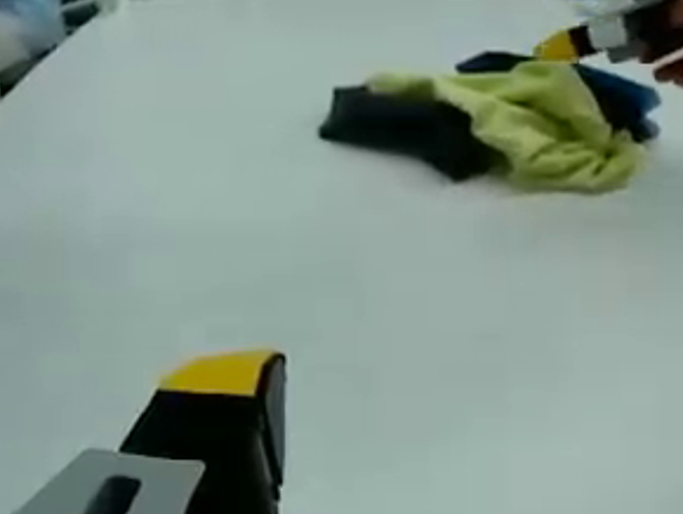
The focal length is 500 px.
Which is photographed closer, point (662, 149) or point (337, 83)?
point (662, 149)

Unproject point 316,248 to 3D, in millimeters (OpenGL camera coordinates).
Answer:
(-15, 5, -305)

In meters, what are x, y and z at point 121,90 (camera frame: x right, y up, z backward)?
(-0.260, 0.162, -0.508)

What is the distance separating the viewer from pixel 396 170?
373 mm

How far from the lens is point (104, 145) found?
410 millimetres

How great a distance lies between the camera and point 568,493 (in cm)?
17.1

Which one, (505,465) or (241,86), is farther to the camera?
(241,86)

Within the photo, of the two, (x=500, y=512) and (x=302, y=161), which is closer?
(x=500, y=512)

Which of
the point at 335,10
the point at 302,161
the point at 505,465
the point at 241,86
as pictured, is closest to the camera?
the point at 505,465

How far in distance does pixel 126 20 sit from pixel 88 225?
0.61 metres

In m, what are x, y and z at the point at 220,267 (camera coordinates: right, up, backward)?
(-0.072, -0.009, -0.292)

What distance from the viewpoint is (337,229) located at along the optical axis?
31.8cm

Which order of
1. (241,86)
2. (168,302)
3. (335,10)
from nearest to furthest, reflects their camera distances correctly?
(168,302) → (241,86) → (335,10)

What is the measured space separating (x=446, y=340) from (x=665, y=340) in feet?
0.38

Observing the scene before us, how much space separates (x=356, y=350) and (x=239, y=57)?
468mm

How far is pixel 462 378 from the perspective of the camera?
225mm

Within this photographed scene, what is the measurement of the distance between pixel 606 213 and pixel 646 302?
0.10m

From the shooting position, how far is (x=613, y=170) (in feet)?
1.10

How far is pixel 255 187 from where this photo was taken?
35.9cm

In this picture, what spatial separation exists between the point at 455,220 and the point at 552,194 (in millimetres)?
83

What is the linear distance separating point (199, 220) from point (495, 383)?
0.21 meters

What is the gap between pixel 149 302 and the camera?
0.883 feet

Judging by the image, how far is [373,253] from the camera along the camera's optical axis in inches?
11.79
